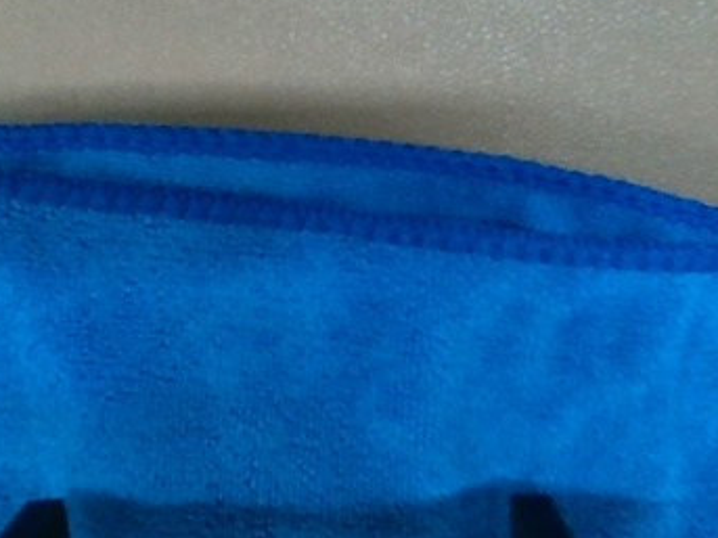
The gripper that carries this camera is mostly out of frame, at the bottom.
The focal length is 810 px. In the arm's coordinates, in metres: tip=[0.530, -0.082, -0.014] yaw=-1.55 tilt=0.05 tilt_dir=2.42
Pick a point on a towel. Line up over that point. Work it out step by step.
Towel: at (296, 388)
Where the gripper would land: (290, 518)
Gap right in the image ≈ 0.003 m
Gap up in the image ≈ 0.031 m
Image right, in the arm's axes = (cos(yaw), sin(yaw)) = (cos(-1.55), sin(-1.55)) = (0.021, -1.000)
Image up, in the arm's axes = (-sin(yaw), cos(yaw)) = (1.000, 0.021)
Move = gap right × image right + gap up × image up = 0.003 × (0.021, -1.000) + 0.031 × (1.000, 0.021) = (0.031, -0.002) m
New position = tip + move = (0.530, -0.082) + (0.031, -0.002) = (0.561, -0.084) m
Distance to move = √(0.031² + (-0.002)²) = 0.031 m
Already lined up (within 0.02 m)? 0.031 ≥ 0.02, so no
